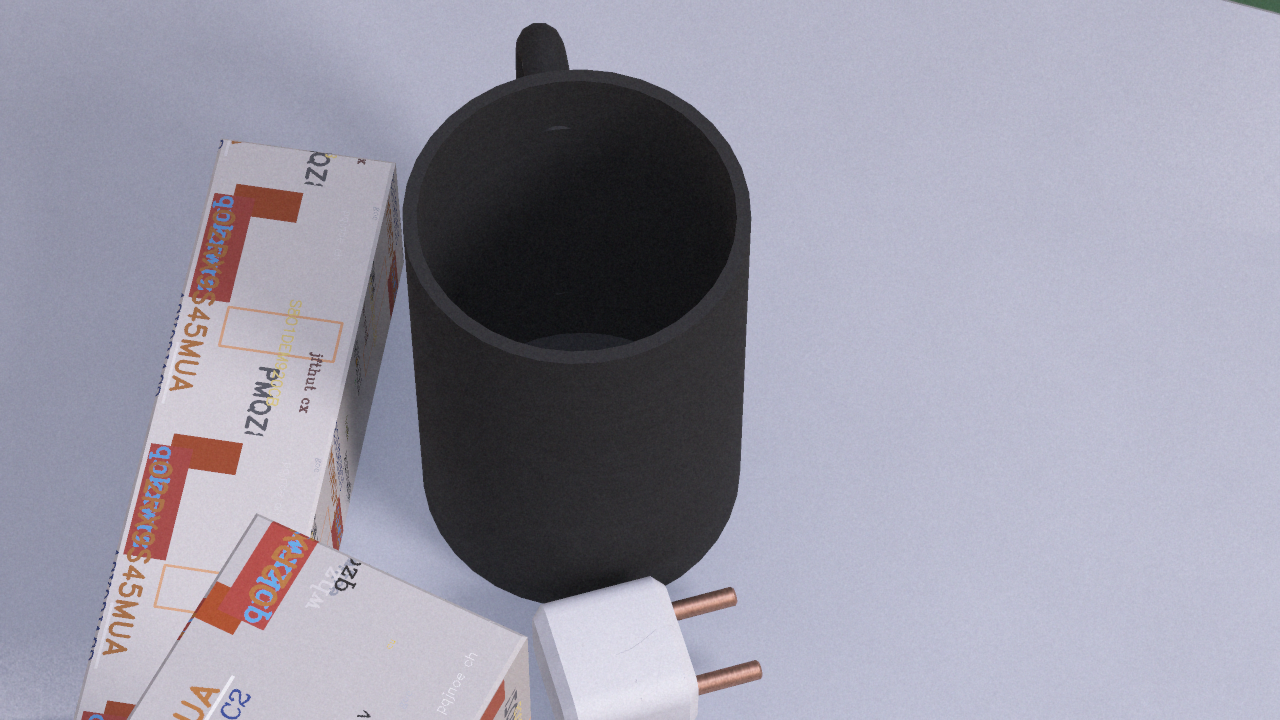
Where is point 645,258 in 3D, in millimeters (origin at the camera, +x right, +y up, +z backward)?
(1, 23, -1009)

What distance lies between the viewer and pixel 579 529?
0.980 metres

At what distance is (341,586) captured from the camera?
827 mm

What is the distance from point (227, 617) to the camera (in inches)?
32.41

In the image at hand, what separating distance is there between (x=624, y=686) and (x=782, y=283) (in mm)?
125

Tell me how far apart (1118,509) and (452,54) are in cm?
19.9

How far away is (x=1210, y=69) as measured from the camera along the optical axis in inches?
42.78

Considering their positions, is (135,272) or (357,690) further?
(135,272)

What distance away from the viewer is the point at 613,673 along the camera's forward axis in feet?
3.208

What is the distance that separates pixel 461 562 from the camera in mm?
1017

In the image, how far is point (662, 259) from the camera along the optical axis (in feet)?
3.299

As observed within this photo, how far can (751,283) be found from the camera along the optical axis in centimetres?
105.5

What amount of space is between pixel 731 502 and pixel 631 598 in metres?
0.044

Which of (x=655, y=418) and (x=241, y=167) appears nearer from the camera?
(x=655, y=418)

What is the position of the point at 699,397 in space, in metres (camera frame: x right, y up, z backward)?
(0.013, -0.008, -0.952)

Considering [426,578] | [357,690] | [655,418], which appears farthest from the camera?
[426,578]

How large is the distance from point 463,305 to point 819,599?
0.104 meters
